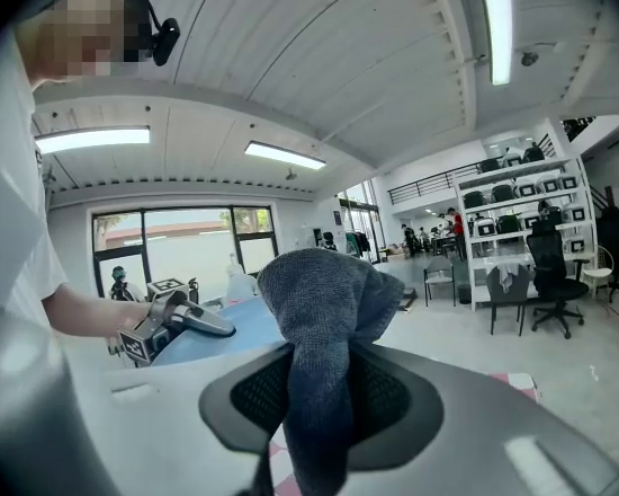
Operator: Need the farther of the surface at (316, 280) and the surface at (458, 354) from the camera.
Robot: The surface at (458, 354)
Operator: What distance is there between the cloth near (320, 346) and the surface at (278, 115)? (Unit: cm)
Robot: About 233 cm
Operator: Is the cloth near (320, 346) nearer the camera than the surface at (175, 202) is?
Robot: Yes
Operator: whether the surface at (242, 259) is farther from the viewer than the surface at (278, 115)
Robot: Yes
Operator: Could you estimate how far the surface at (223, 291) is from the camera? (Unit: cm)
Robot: About 301 cm
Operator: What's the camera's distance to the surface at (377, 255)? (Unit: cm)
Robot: About 556 cm
